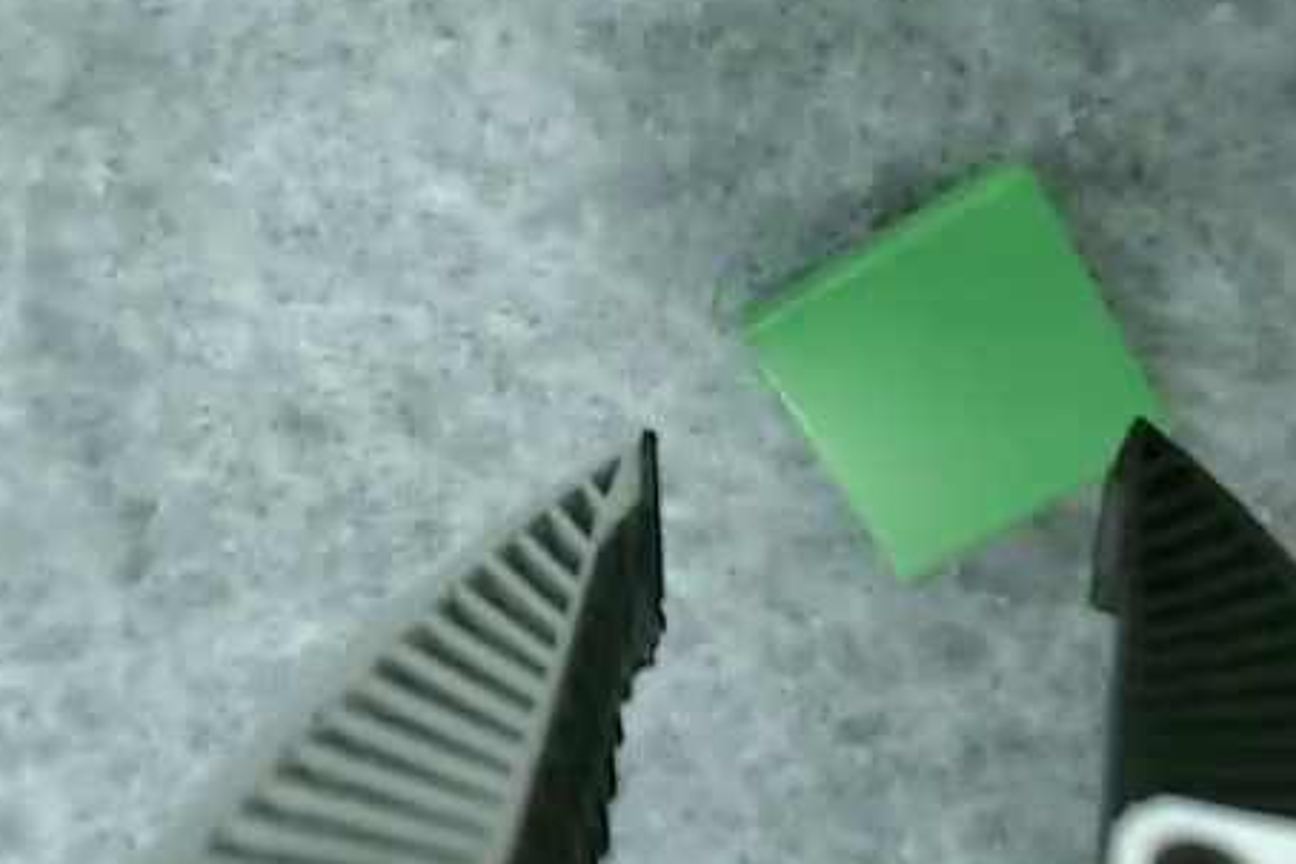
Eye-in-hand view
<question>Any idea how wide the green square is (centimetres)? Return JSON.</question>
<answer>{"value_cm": 3.4}</answer>
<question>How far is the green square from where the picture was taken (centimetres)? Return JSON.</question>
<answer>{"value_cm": 13.9}</answer>
